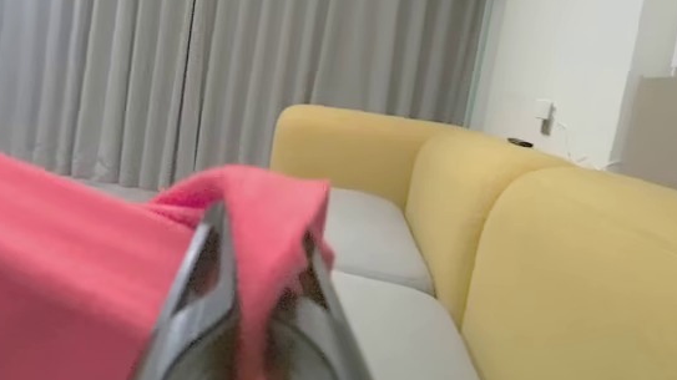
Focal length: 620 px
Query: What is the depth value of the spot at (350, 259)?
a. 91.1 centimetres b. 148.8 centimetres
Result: b. 148.8 centimetres
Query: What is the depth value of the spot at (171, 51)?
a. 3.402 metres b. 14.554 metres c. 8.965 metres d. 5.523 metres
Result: a. 3.402 metres
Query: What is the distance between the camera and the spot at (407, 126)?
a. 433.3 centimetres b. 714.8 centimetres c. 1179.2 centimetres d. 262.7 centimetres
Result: d. 262.7 centimetres
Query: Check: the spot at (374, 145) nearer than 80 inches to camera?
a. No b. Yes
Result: a. No
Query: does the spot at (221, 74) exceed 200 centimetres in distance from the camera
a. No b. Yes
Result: b. Yes
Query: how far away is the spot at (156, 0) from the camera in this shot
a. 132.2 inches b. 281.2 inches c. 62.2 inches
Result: a. 132.2 inches
